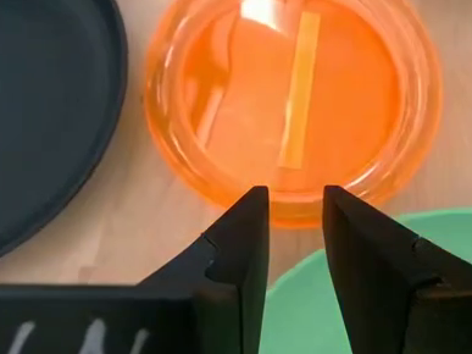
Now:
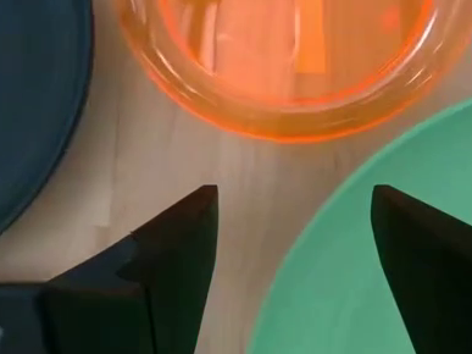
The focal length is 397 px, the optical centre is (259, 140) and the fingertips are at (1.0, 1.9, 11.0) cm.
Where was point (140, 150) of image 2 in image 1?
[135, 206]
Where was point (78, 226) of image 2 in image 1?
[68, 262]
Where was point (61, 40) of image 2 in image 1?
[94, 103]
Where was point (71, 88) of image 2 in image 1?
[95, 137]
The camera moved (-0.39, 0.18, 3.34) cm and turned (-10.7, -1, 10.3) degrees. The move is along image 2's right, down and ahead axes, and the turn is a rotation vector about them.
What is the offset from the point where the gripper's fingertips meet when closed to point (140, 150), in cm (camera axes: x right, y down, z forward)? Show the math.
Match in image 1: (135, 206)
Lens distortion: small
Corrected for the turn = (135, 206) rotated by (10.7, 1, -10.3) degrees = (152, 151)
Shift in x = 152 - 140 = 12 px
Pixels from centre = 152 - 259 = -107 px
Depth = (focal length · move right - pixels from centre · move ahead) / shift = (397 · (-0.39) - (-107) · 3.34) / 12 = (-154.83 - (-357.38)) / 12 = 202.55 / 12 = 16.9 cm
Right of the camera = (x - centre x) · depth / focal length = (140 - 259) · 16.9 / 397 = -5.1 cm
Down from the camera = (y - centre y) · depth / focal length = (150 - 140) · 16.9 / 397 = 0.4 cm
Offset = (right, down, depth) - fingertips = (-5.1, 0.4, 16.9) - (1.0, 1.9, 11.0) = (-6.1, -1.5, 5.9) cm
If I closed now, would that point be between the fingertips? no
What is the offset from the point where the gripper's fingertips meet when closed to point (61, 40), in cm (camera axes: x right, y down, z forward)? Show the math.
Match in image 1: (94, 103)
Lens distortion: small
Corrected for the turn = (94, 103) rotated by (10.7, 1, -10.3) degrees = (87, 58)
Shift in x = 87 - 61 = 26 px
Pixels from centre = 87 - 259 = -172 px
Depth = (focal length · move right - pixels from centre · move ahead) / shift = (397 · (-0.39) - (-172) · 3.34) / 26 = (-154.83 - (-574.48)) / 26 = 419.65 / 26 = 16.1 cm
Right of the camera = (x - centre x) · depth / focal length = (61 - 259) · 16.1 / 397 = -8.0 cm
Down from the camera = (y - centre y) · depth / focal length = (40 - 140) · 16.1 / 397 = -4.1 cm
Offset = (right, down, depth) - fingertips = (-8.0, -4.1, 16.1) - (1.0, 1.9, 11.0) = (-9.0, -6.0, 5.1) cm
If I closed now, would that point be between the fingertips? no
